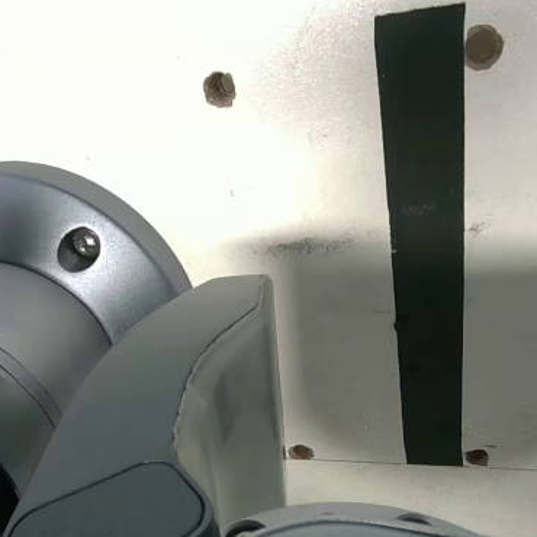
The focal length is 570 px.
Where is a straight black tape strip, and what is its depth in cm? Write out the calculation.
Location: (425, 231)
Edge pixels: (391, 234), (464, 235)
Size in pixels = √((464 - 391)² + (235 - 234)²) = 73 px
Real size ≈ 2.0 cm
Distance from the camera = focal length · real size / size in pixels = 570 · 2.0 / 73 = 15.6 cm
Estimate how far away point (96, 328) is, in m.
0.173
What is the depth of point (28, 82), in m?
0.157
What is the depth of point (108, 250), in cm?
16.8
